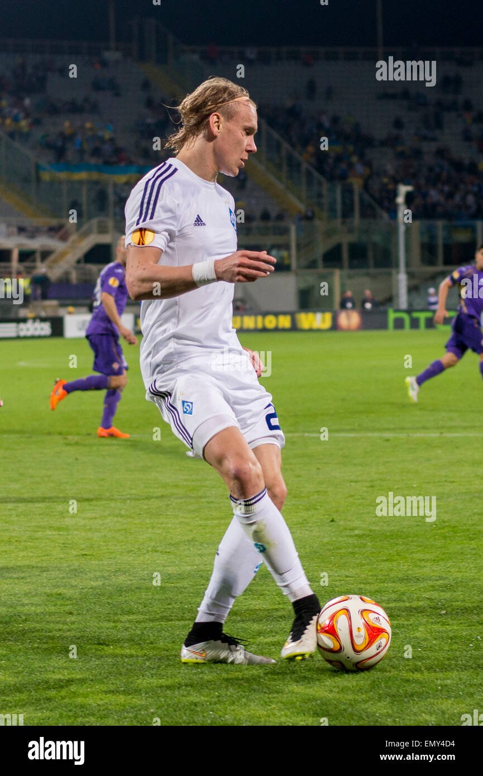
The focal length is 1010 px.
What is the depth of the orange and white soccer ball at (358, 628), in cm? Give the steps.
Edges: (354, 595), (354, 671)
Physical span ≈ 28.2 cm
Apparent span = 671 − 595 = 76 px
Depth = focal length × physical span ÷ apparent span = 1010 × 28.2 ÷ 76 = 374.8 cm
